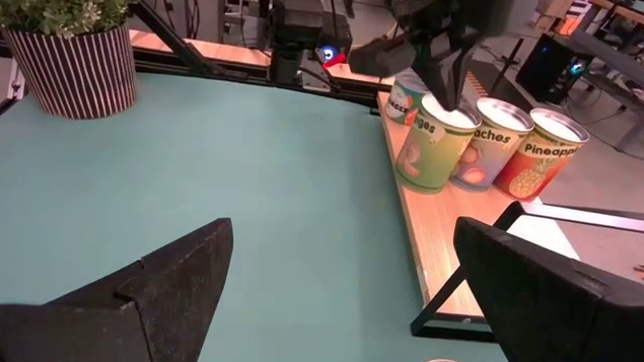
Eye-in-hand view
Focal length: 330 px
The z-distance from the camera to the pineapple can at (542, 151) is thirty-eight centimetres.
Along the camera's viewing axis, the spot at (95, 184) is thirty-six centimetres out.
In this image, the depth of the green can at (432, 141) is roughly thirty-seven centimetres.
The distance from the camera to the spot at (497, 133) comes out to thirty-six centimetres.
The spot at (460, 169) appears at a camera distance of forty-one centimetres.
Looking at the spot at (432, 228) and the spot at (635, 46), the one further back is the spot at (635, 46).
The spot at (294, 220) has a depth from the camera of thirty-eight centimetres.
